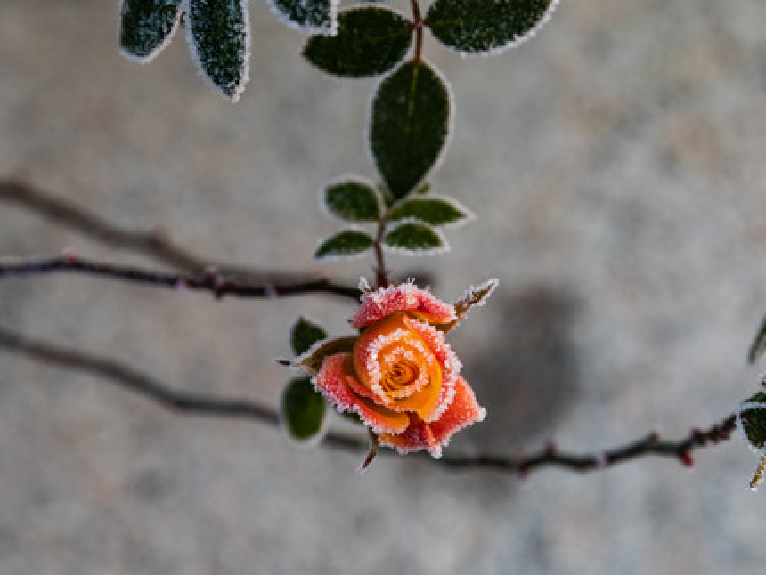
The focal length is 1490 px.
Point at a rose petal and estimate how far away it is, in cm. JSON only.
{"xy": [440, 426], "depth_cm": 35.7}
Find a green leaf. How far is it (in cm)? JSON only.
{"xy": [408, 125], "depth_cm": 41.0}
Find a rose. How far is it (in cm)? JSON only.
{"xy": [401, 371], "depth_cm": 35.1}
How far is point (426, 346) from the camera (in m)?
0.351
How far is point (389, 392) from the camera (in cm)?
35.0
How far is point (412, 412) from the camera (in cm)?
35.5
